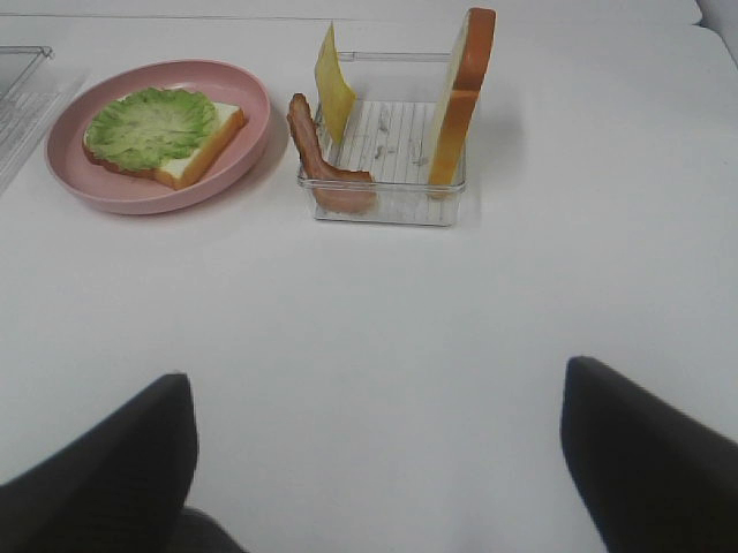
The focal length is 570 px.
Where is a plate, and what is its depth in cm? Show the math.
Pixel: (113, 192)
Edge pixels: (50, 170), (269, 105)
Span in the image = sqrt((269 - 50)**2 + (170 - 105)**2) = 228 px
Actual span ~ 20.1 cm
Distance = focal length * actual span / span in the image = 570 * 20.1 / 228 = 50.2 cm
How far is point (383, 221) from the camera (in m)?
0.48
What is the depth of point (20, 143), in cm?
57.8
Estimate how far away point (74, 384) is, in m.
0.40
